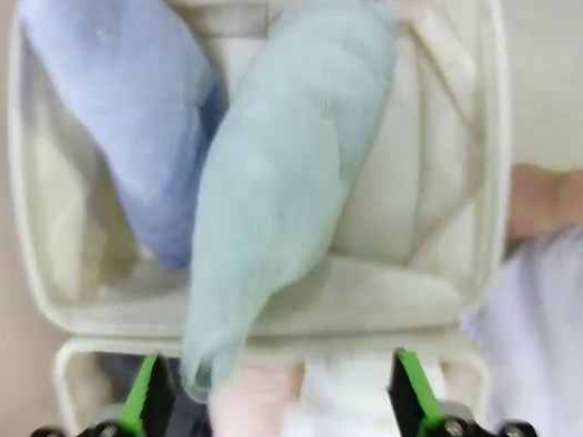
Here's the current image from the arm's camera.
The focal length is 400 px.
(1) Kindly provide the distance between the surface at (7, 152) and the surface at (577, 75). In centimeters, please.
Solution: approx. 159.5 cm
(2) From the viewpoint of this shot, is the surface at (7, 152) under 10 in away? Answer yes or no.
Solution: no
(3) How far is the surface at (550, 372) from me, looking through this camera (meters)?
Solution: approx. 0.274 m
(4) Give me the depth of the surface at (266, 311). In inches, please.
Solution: approx. 8.9 in
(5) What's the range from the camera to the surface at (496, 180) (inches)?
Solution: approx. 8.7 in
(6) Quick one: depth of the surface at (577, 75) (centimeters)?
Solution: approx. 112.9 cm
